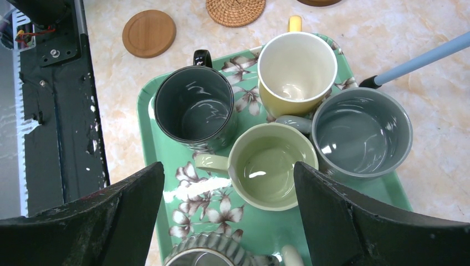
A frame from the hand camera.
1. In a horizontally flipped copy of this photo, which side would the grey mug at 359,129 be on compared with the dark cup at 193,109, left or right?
left
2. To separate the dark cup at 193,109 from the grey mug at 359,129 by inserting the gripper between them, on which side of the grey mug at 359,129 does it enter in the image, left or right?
left
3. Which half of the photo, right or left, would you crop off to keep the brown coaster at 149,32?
right
